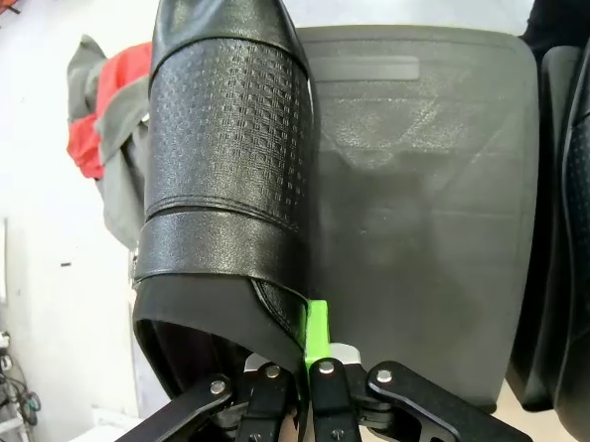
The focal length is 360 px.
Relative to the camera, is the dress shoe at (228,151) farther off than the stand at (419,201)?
no
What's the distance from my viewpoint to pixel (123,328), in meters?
1.418
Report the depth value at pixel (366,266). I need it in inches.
8.6
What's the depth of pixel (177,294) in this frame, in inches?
4.1
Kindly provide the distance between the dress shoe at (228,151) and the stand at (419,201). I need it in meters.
0.127
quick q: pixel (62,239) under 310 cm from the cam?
yes
